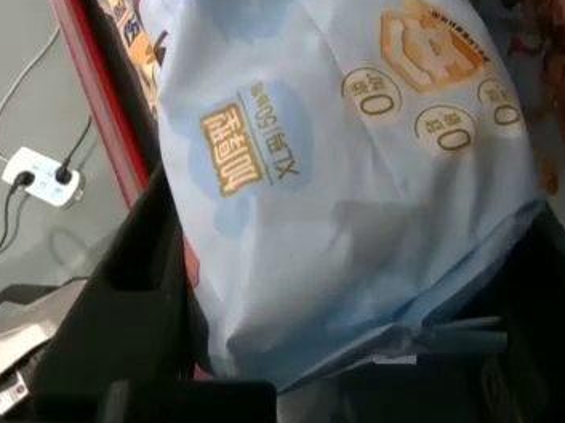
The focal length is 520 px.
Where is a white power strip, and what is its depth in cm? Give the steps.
Pixel: (55, 193)
Endpoints: (35, 196), (53, 161)
Size in the image = sqrt((53 - 35)^2 + (196 - 161)^2) = 39 px
Physical size: about 9.2 cm
Depth = focal length * physical size / size in the image = 520 * 9.2 / 39 = 122.7 cm
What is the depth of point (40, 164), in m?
1.23
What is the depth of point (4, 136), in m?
1.27
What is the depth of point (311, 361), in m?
0.08
